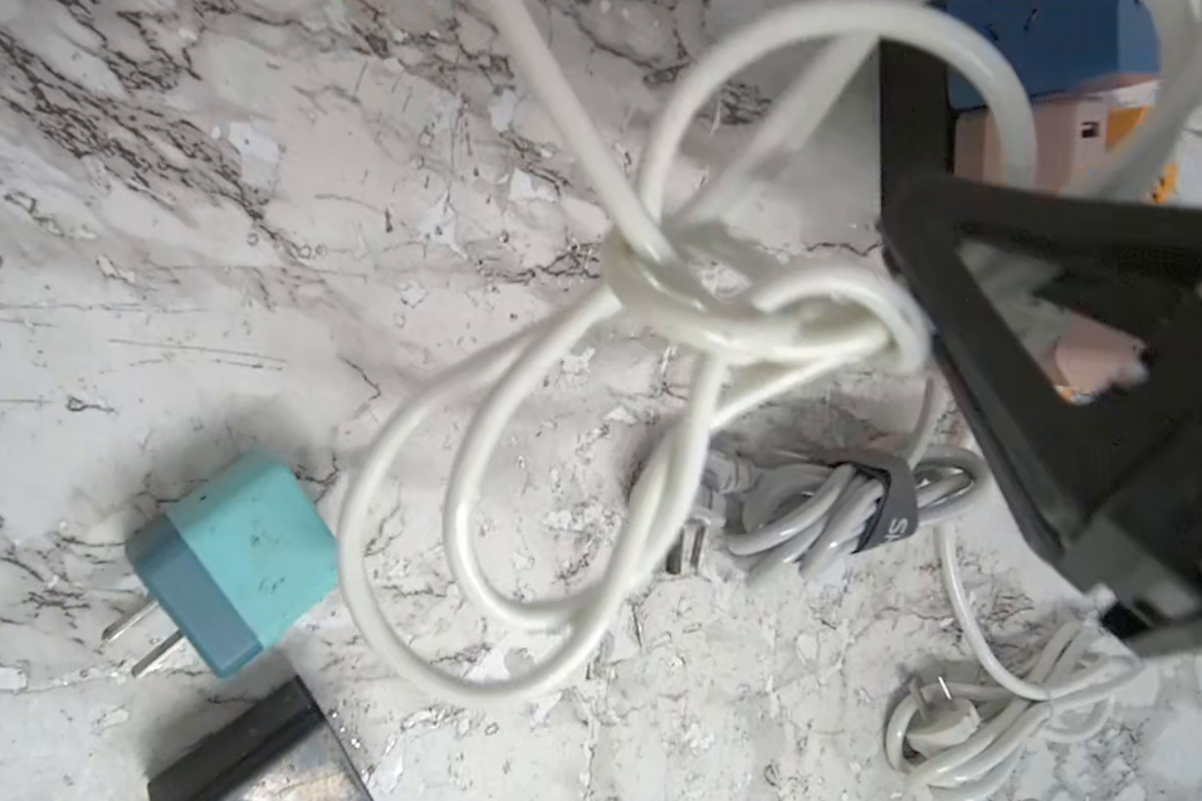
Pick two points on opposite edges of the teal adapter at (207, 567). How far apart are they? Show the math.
True size ≈ 4.5 cm
Endpoints: (163, 513), (270, 645)
Size in the image = √((270 - 163)² + (645 - 513)²) = 170 px
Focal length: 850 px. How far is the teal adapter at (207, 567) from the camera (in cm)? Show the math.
Distance = focal length × true size / size in the image = 850 × 4.5 / 170 = 22.5 cm
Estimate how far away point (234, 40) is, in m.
0.236
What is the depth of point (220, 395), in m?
0.246
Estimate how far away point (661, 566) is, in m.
0.336
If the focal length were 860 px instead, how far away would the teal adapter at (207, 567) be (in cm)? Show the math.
Distance = focal length × true size / size in the image = 860 × 4.5 / 170 = 22.8 cm
